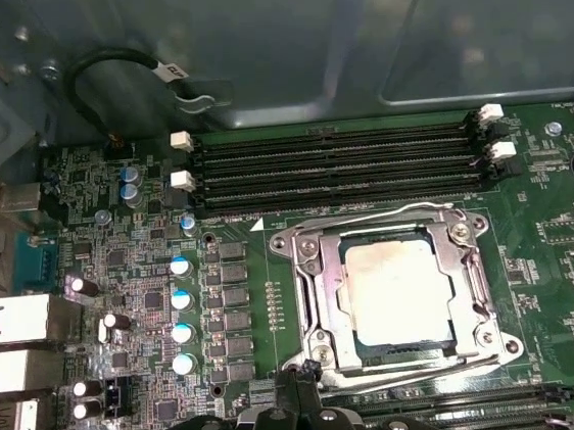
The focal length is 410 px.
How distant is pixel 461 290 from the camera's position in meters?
0.18

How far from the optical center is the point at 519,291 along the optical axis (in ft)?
0.61

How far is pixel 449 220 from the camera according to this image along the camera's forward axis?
7.54 inches

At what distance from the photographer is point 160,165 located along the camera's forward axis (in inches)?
7.93

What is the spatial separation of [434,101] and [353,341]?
0.416ft

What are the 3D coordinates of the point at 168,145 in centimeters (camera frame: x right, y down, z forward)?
(-6.1, -3.5, 20.5)

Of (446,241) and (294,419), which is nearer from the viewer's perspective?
(294,419)

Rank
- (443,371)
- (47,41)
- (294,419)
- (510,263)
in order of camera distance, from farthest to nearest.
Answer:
(510,263) → (443,371) → (47,41) → (294,419)

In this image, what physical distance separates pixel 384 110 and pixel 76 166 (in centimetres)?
16.0

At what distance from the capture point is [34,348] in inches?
5.90

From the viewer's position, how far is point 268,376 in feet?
0.55

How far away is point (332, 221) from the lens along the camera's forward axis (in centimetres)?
19.0

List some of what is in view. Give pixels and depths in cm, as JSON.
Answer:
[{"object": "cpu", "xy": [396, 289], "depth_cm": 17.5}]

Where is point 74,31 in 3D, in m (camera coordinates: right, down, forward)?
(-0.076, -0.065, 0.142)

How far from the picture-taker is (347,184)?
0.654 feet

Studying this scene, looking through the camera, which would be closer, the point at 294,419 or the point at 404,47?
the point at 294,419

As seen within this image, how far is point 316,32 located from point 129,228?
12.0 cm

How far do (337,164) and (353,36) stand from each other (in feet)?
0.19
